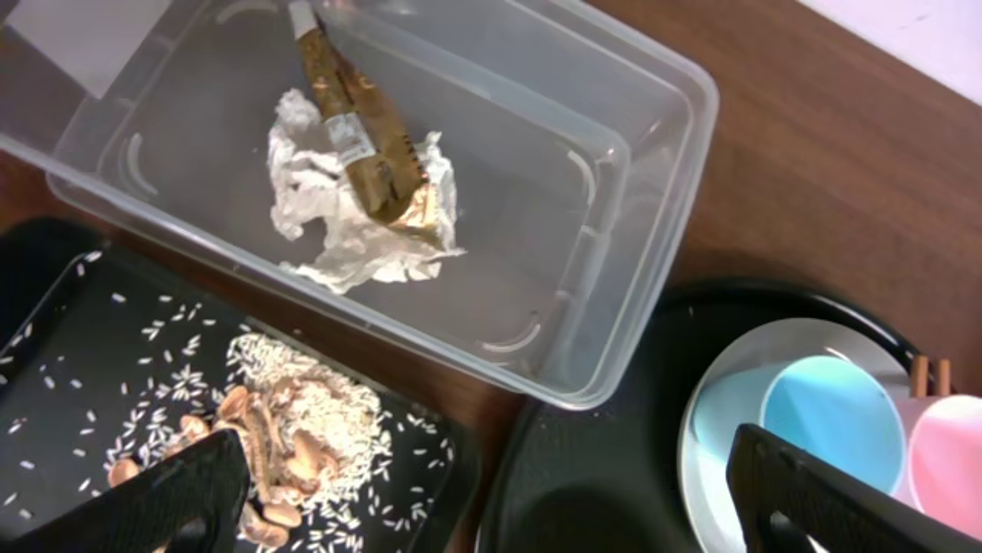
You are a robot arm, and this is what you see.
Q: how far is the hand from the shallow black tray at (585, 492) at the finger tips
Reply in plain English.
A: From the end effector fingertips to the shallow black tray at (585, 492) it is 240 mm.
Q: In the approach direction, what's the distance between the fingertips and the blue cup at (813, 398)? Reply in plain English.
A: For the fingertips to be even with the blue cup at (813, 398), the arm must advance 149 mm.
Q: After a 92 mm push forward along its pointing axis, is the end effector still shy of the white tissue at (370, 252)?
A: yes
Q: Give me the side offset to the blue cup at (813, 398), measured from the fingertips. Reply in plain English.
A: The sideways correction needed to align the end effector with the blue cup at (813, 398) is 181 mm to the right.
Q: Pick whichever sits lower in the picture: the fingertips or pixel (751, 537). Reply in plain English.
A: In the picture, pixel (751, 537) appears lower than the fingertips.
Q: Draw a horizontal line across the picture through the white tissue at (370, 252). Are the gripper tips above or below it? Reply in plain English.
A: The gripper tips appear below the white tissue at (370, 252) in the picture.
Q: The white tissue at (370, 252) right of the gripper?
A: no
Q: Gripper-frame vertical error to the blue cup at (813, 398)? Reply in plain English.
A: The gripper's vertical error to the blue cup at (813, 398), expressed in its own frame, is 111 mm down.
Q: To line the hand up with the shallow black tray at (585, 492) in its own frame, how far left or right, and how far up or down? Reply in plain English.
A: To center the shallow black tray at (585, 492) on the tool axis, the gripper moves 58 mm to the right and 182 mm down.
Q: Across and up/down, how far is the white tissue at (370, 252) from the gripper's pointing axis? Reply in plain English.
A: Aligning the claw with the white tissue at (370, 252) in the tool frame takes 64 mm to the left and 32 mm down.
